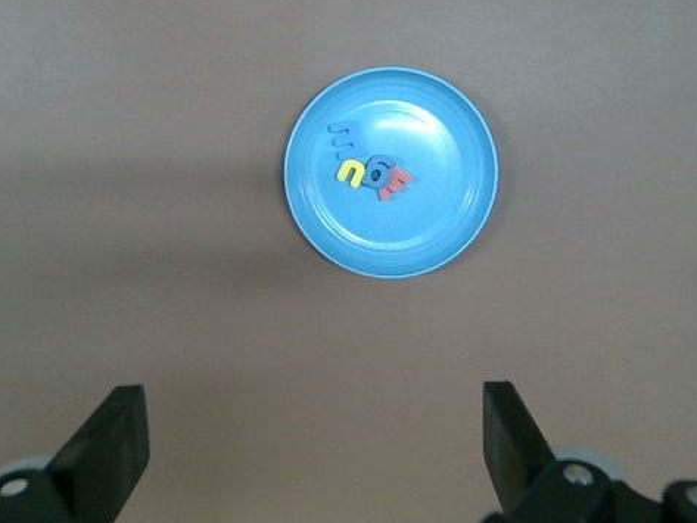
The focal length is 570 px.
Ignore everything else; how wide is the sky blue plate?
A: 84.4 cm
B: 40.8 cm
C: 19.7 cm

C: 19.7 cm

